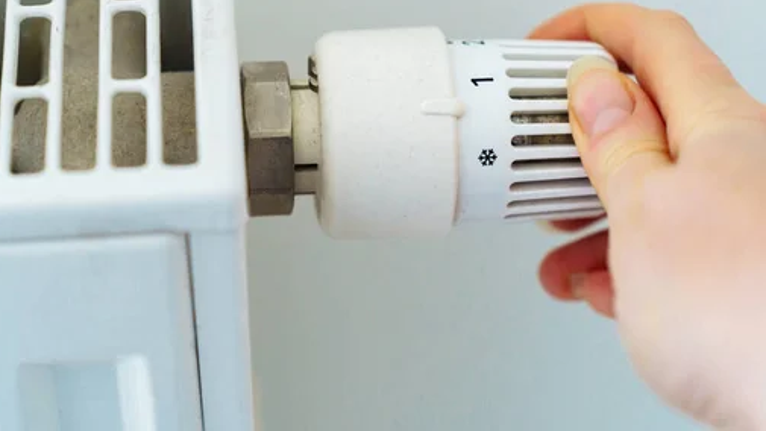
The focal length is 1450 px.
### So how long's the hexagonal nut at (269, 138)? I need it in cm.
3.6 centimeters

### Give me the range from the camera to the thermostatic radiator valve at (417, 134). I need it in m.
0.341 meters

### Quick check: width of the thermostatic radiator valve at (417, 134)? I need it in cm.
4.9 centimeters

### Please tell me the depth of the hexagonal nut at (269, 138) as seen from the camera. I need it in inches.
13.4 inches

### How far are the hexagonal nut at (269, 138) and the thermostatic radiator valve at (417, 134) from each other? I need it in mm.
35 millimeters

